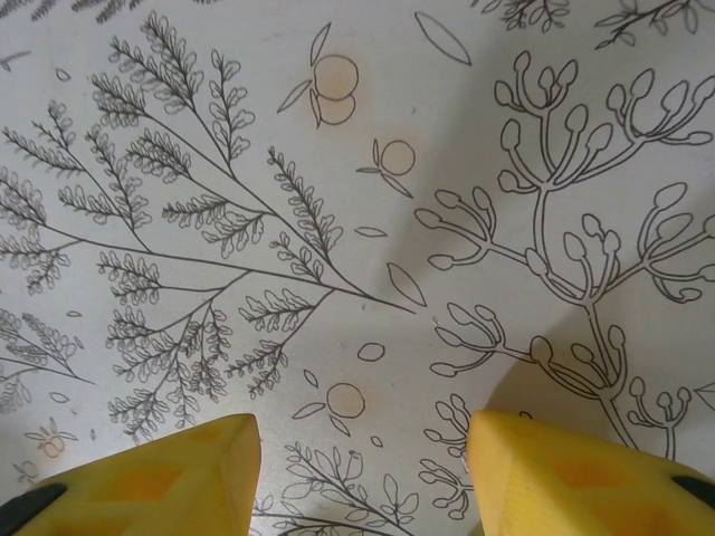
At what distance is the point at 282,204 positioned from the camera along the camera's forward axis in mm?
95

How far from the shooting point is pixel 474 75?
0.08 metres

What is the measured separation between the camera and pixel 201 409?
0.11m

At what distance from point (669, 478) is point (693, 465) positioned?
1.13 inches

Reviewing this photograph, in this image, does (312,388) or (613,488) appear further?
(312,388)

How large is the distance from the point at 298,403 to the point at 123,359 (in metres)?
0.05

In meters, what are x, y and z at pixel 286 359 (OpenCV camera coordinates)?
(-0.017, 0.021, 0.102)

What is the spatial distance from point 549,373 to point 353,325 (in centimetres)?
4.1

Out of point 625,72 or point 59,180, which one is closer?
point 625,72

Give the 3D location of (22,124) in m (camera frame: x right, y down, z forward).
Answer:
(-0.086, -0.036, 0.109)

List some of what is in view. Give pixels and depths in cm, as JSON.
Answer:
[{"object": "desk", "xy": [335, 168], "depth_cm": 9.0}]

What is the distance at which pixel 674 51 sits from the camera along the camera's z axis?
2.82 inches

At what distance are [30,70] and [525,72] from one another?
0.377ft

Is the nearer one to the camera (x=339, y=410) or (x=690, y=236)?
(x=690, y=236)

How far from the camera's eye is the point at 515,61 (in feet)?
0.26

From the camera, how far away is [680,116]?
7.3cm

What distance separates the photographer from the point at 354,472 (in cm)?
10.3

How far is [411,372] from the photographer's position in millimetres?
94
